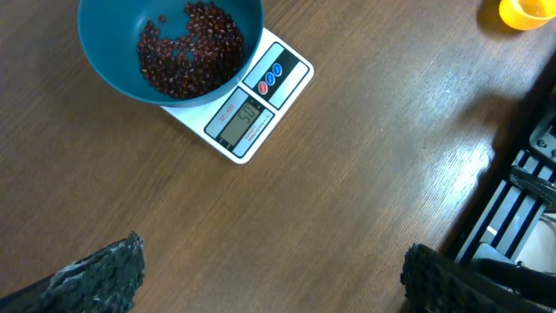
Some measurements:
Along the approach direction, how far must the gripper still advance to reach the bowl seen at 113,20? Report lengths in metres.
About 0.25 m.

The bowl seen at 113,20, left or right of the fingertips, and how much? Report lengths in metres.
0.17 m to the left.

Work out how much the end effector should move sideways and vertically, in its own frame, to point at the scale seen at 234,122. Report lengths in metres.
0.05 m to the left, then 0.04 m down.

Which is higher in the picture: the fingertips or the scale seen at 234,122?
The scale seen at 234,122.

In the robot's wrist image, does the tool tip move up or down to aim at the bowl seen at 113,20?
Up.

